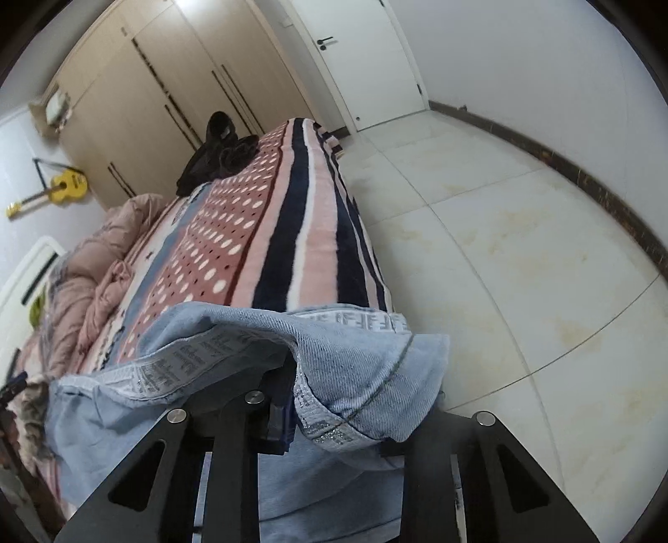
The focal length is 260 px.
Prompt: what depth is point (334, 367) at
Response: It's roughly 0.076 meters from the lens.

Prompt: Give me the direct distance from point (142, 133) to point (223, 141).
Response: It's about 1.528 meters.

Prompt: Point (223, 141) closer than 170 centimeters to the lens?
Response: Yes.

